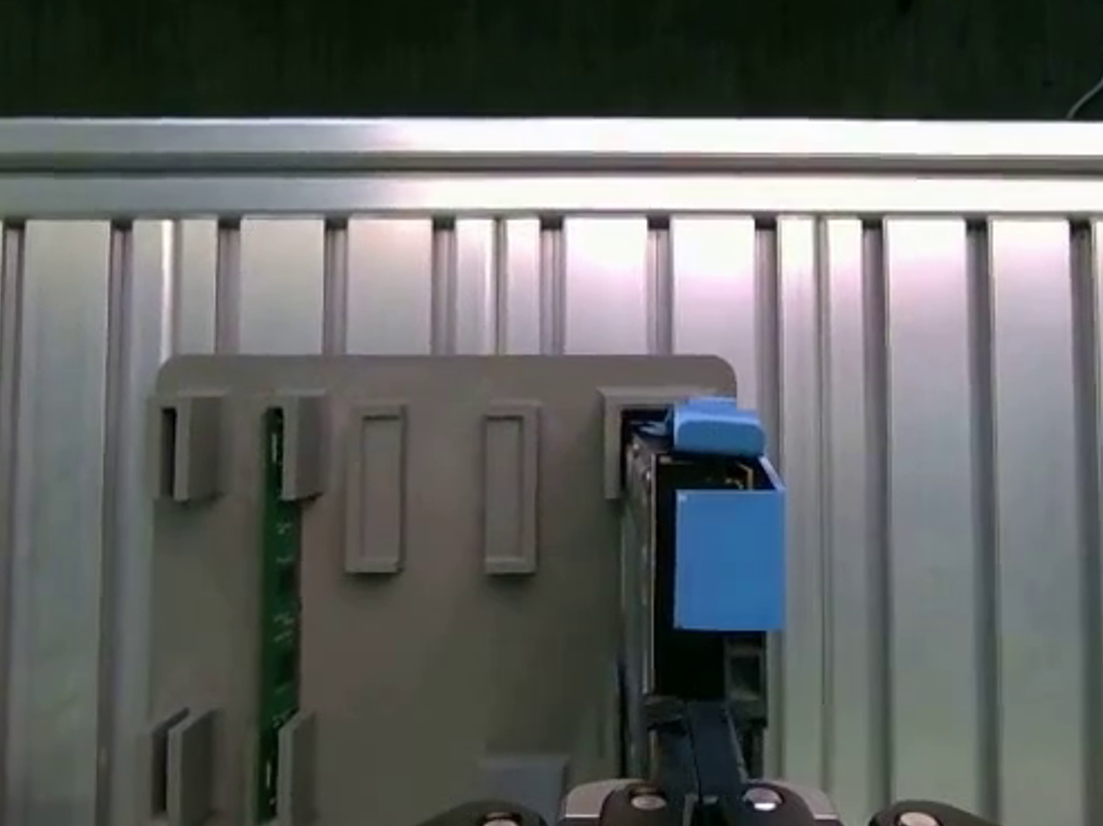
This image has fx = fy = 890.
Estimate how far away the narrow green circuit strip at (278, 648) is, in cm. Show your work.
Physical size ≈ 13.2 cm
Edge pixels: (275, 816), (284, 416)
Size in pixels = √((284 − 275)² + (816 − 416)²) = 400 px
Distance = focal length × physical size / size in pixels = 890 × 13.2 / 400 = 29.4 cm
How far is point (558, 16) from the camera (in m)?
1.137
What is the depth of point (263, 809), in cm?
28.6
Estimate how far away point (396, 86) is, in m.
1.120
